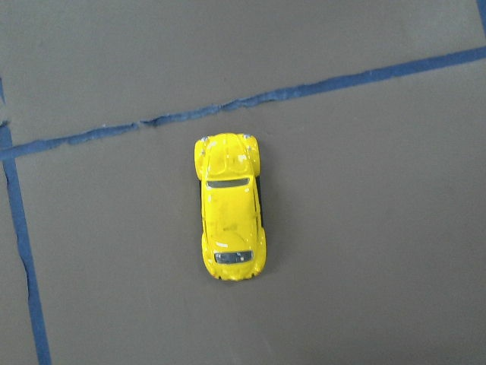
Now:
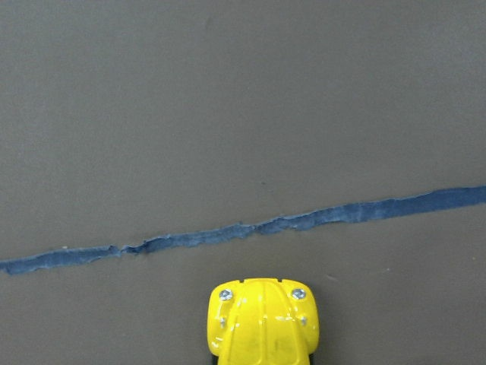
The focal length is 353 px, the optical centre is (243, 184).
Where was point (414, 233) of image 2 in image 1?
[318, 105]
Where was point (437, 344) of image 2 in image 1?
[333, 169]
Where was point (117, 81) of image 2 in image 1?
[129, 20]
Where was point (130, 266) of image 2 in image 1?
[146, 134]
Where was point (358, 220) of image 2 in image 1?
[284, 99]
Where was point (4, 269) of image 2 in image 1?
[66, 141]
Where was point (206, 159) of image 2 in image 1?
[188, 66]
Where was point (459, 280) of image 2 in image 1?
[345, 131]
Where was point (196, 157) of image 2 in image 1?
[182, 66]
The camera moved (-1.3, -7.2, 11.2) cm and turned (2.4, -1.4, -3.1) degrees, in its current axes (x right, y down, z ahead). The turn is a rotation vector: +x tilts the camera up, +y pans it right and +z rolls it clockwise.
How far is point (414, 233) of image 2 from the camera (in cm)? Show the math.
Match in image 1: (318, 105)
Lens distortion: small
Corrected for the turn = (318, 105) rotated by (-2.4, 1.4, 3.1) degrees = (330, 124)
Shift in y = 124 - 233 = -109 px
Pixels from centre = 124 - 184 = -60 px
Depth = (focal length * move down - pixels from centre * move ahead) / shift = (353 * (-7.2) - (-60) * 11.2) / (-109) = (-2541.6 - (-672)) / (-109) = -1869.6 / (-109) = 17.2 cm
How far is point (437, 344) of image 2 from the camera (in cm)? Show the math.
Match in image 1: (333, 169)
Lens distortion: small
Corrected for the turn = (333, 169) rotated by (-2.4, 1.4, 3.1) degrees = (342, 189)
Shift in y = 189 - 344 = -155 px
Pixels from centre = 189 - 184 = 5 px
Depth = (focal length * move down - pixels from centre * move ahead) / shift = (353 * (-7.2) - 5 * 11.2) / (-155) = (-2541.6 - 56) / (-155) = -2597.6 / (-155) = 16.8 cm
